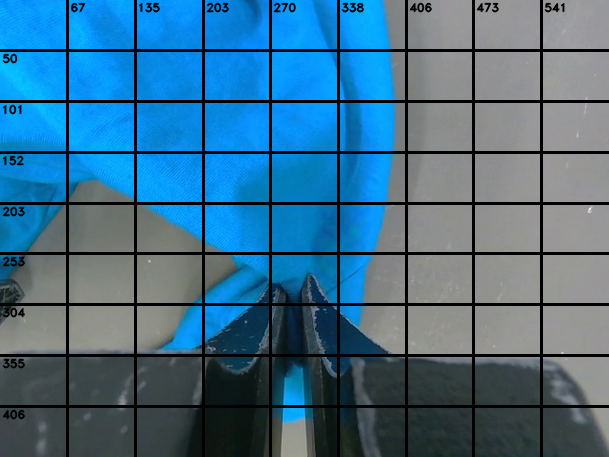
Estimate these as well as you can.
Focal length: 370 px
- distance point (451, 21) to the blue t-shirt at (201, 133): 126 mm.
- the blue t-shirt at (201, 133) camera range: 136 mm.
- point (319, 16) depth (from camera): 159 mm.
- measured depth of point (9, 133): 147 mm.
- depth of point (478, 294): 184 mm.
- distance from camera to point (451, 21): 170 mm.
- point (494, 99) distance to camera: 172 mm.
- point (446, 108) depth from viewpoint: 175 mm.
